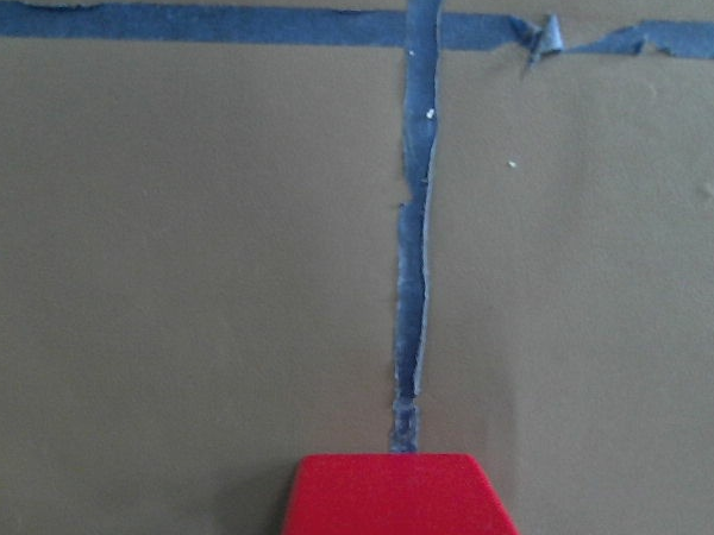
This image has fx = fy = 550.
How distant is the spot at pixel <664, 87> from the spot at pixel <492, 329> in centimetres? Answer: 8.3 centimetres
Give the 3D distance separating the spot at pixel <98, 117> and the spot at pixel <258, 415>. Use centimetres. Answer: 9.5 centimetres
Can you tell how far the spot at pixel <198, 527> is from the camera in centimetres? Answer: 16.0 centimetres
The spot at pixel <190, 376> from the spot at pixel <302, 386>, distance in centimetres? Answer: 3.2 centimetres
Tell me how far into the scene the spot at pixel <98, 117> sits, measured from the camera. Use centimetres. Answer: 15.4 centimetres
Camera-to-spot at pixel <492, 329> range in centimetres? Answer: 15.8 centimetres
